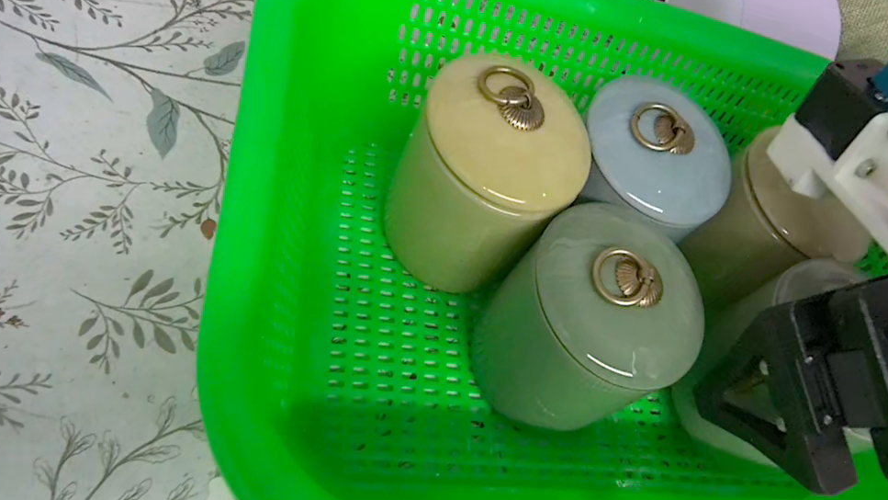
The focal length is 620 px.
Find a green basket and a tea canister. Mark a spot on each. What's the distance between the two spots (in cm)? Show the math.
Green basket: at (371, 462), depth ≈ 27.3 cm
Tea canister: at (493, 164), depth ≈ 25.3 cm
Gap across the image ≈ 13.1 cm
Depth gap = 27.3 − 25.3 = 2.0 cm
Total distance = √(gap across the image² + depth gap²) = √(13.1² + 2.0²) = 13.3 cm
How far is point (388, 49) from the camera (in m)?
0.321
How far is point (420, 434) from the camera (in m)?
0.287
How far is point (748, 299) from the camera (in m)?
0.313
